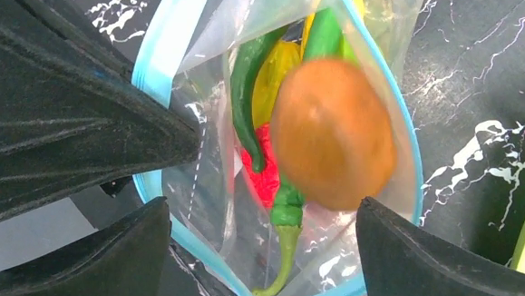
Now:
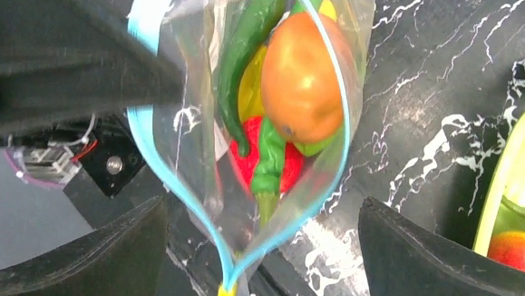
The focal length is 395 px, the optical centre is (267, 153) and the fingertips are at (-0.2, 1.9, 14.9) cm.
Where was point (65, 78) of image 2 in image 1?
[53, 148]
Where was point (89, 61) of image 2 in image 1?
[83, 129]
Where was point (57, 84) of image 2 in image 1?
[42, 156]
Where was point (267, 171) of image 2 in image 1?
[289, 200]
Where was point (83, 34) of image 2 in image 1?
[75, 99]
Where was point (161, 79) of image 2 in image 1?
[174, 137]
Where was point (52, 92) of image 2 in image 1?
[36, 164]
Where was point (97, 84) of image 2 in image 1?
[94, 151]
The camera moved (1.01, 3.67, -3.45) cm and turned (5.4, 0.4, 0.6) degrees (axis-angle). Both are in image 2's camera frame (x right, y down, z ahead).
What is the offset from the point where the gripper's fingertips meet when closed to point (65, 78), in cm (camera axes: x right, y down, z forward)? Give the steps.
Match in image 1: (53, 148)
Lens distortion: small
With the camera's turn undone = (53, 148) rotated by (-5.4, -0.4, -0.6) degrees = (49, 188)
Disparity in y = 188 − 78 = 110 px
Pixels from centre = 188 − 153 = 35 px
Depth = (focal length × move down − pixels from centre × move ahead) / disparity = (395 × 3.67 − 35 × (-3.45)) / 110 = (1449.65 − (-120.75)) / 110 = 1570.4 / 110 = 14.3 cm
Right of the camera = (x − centre x) × depth / focal length = (65 − 267) × 14.3 / 395 = -7.3 cm
Down from the camera = (y − centre y) × depth / focal length = (78 − 153) × 14.3 / 395 = -2.7 cm
From the fingertips = (right, down, depth) − fingertips = (-7.3, -2.7, 14.3) − (-0.2, 1.9, 14.9) = (-7.1, -4.6, -0.6) cm
Between the fingers? no
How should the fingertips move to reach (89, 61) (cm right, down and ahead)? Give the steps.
Match in image 1: (83, 129)
Lens distortion: small
With the camera's turn undone = (83, 129) rotated by (-5.4, -0.4, -0.6) degrees = (80, 168)
Disparity in y = 168 − 61 = 107 px
Pixels from centre = 168 − 153 = 15 px
Depth = (focal length × move down − pixels from centre × move ahead) / disparity = (395 × 3.67 − 15 × (-3.45)) / 107 = (1449.65 − (-51.75)) / 107 = 1501.4 / 107 = 14.0 cm
Right of the camera = (x − centre x) × depth / focal length = (89 − 267) × 14.0 / 395 = -6.3 cm
Down from the camera = (y − centre y) × depth / focal length = (61 − 153) × 14.0 / 395 = -3.3 cm
From the fingertips = (right, down, depth) − fingertips = (-6.3, -3.3, 14.0) − (-0.2, 1.9, 14.9) = (-6.1, -5.2, -0.9) cm
Between the fingers? no
